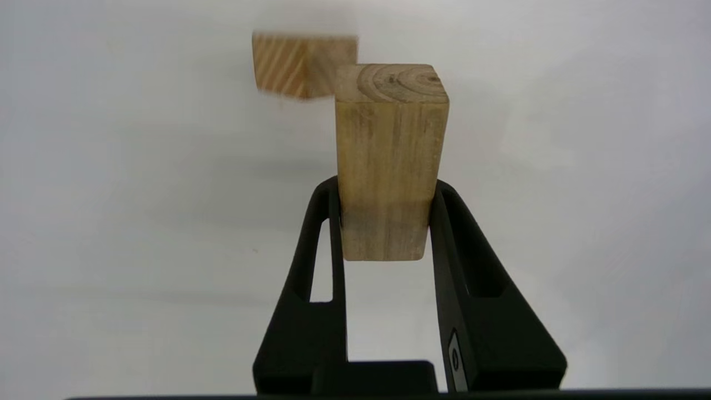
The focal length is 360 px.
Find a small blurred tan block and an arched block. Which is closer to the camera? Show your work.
Small blurred tan block: pixel (294, 64), depth ~ 15.3 cm
Arched block: pixel (390, 161), depth ~ 10.4 cm
Compare the depths: 10.4 < 15.3
Closer: arched block
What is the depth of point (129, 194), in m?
0.191
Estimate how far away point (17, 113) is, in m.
0.166
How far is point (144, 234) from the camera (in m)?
0.203
